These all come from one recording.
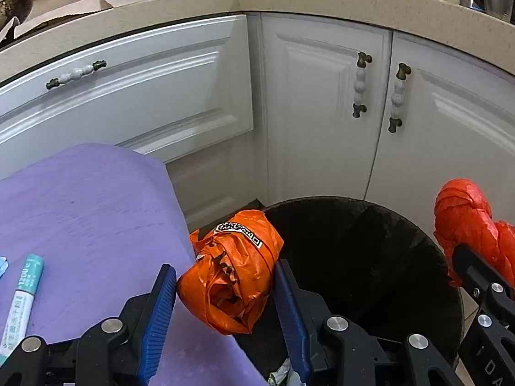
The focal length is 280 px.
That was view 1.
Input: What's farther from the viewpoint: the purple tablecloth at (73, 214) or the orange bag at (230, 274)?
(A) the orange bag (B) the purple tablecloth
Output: (B)
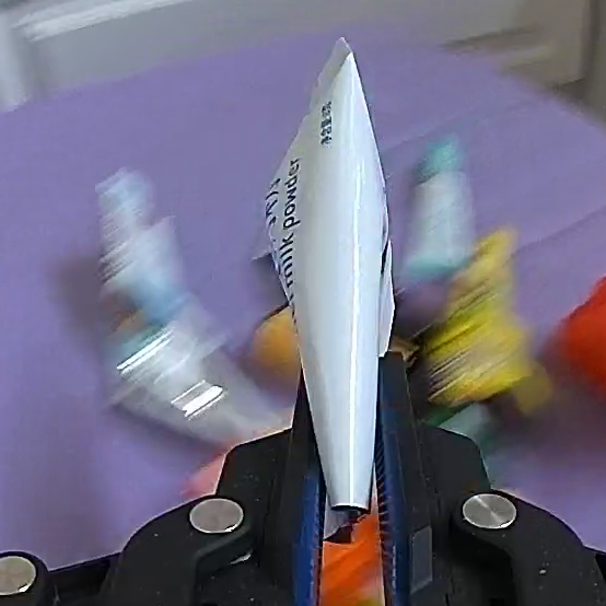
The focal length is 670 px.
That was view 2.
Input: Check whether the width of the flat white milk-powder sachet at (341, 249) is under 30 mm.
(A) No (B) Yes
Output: (B)
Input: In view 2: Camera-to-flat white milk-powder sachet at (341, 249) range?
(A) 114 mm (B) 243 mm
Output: (A)
